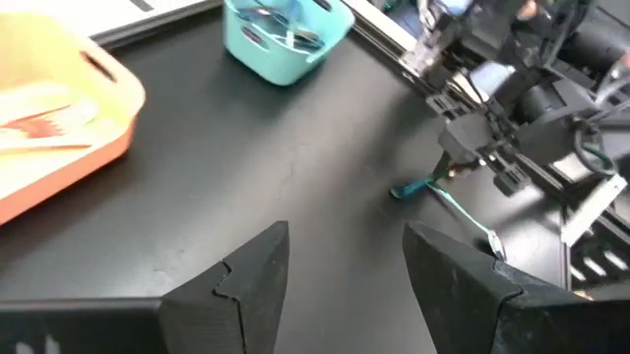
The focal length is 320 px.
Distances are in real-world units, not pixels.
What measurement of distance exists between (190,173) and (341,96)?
0.938ft

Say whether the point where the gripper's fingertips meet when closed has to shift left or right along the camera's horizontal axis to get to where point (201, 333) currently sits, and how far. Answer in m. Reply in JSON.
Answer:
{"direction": "left", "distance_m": 0.026}

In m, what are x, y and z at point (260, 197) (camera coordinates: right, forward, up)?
(-0.068, 0.373, -0.020)

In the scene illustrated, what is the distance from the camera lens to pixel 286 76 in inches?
18.26

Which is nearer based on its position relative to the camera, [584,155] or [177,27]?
[584,155]

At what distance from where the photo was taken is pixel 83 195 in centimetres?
29.9

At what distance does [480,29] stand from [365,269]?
0.301 metres

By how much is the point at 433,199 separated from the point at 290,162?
23.2cm

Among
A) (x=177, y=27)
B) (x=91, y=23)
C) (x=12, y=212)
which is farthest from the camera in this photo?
(x=177, y=27)

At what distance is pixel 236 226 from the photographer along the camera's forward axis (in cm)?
34.3

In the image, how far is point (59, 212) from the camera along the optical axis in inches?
11.17

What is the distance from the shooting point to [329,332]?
322 mm

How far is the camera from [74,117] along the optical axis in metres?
0.328

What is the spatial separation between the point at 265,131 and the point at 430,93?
0.384 m

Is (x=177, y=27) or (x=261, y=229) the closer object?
(x=261, y=229)

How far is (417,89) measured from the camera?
640mm

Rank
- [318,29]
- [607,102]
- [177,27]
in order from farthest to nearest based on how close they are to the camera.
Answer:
[318,29], [177,27], [607,102]

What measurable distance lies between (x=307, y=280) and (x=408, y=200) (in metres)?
0.205

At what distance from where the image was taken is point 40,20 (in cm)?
28.5

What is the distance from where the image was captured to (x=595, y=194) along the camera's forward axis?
23.18 inches

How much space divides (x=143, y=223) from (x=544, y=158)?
42.6cm

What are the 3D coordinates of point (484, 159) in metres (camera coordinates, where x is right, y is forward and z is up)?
(0.209, 0.397, 0.026)

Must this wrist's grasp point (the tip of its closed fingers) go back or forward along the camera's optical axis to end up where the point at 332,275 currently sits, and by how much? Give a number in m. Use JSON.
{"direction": "forward", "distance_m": 0.247}

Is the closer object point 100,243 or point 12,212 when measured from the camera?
point 12,212

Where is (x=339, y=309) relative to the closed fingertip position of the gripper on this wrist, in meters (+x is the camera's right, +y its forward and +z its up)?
(0.012, 0.230, -0.118)

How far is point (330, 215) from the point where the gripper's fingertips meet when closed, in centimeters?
29.0

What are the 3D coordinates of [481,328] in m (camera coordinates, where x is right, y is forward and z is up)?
(0.033, 0.064, -0.030)
